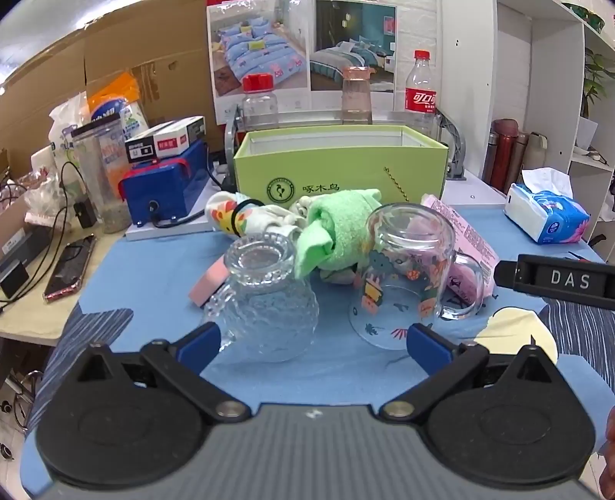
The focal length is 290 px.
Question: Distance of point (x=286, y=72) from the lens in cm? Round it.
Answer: 52 cm

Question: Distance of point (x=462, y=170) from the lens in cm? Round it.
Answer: 48 cm

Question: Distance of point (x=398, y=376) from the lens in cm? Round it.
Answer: 21 cm

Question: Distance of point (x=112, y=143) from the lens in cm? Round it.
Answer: 36 cm

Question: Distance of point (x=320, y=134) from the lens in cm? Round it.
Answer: 46 cm

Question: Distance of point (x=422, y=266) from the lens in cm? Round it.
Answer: 18 cm

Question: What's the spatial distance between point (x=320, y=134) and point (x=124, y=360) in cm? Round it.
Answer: 46 cm

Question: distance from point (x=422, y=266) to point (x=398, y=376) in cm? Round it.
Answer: 9 cm

